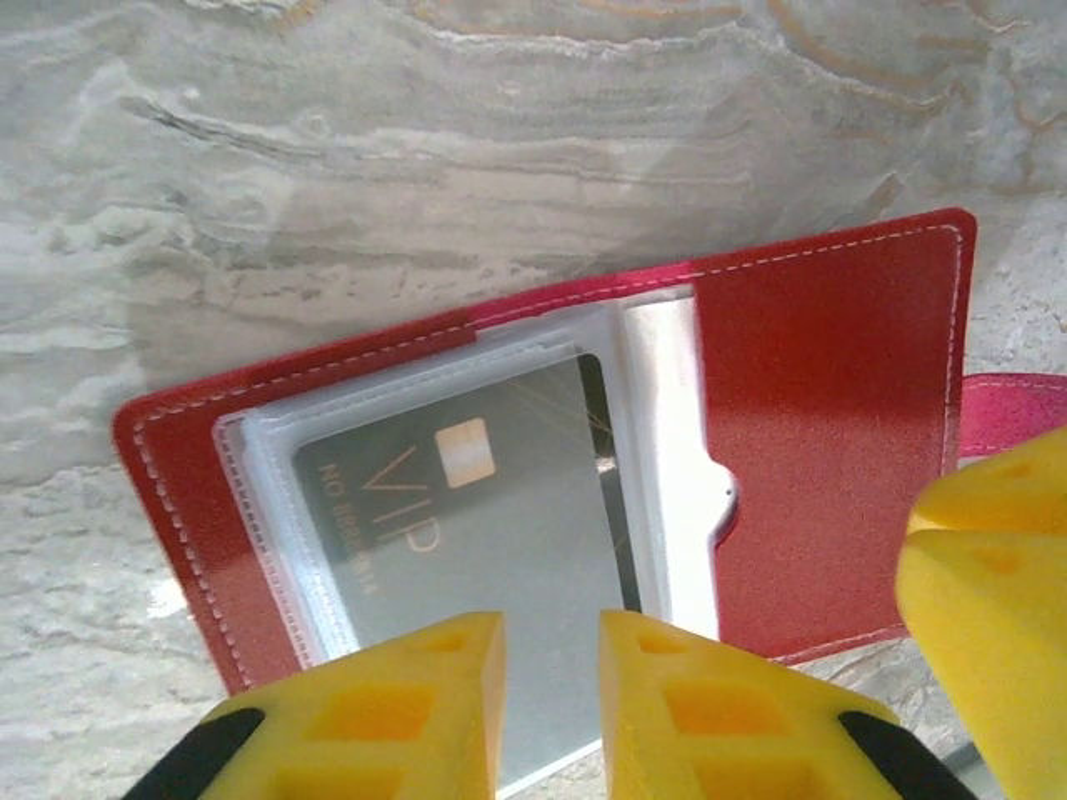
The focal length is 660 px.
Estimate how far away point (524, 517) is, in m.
0.120
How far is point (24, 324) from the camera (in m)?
0.093
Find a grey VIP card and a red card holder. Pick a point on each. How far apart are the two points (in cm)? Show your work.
Grey VIP card: at (472, 500), depth ≈ 11.5 cm
Red card holder: at (831, 334), depth ≈ 13.6 cm
Gap across the image ≈ 7.9 cm
Depth gap = 13.6 − 11.5 = 2.1 cm
Straight-line distance = √(gap across the image² + depth gap²) = √(7.9² + 2.1²) = 8.2 cm
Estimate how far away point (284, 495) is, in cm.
10.3
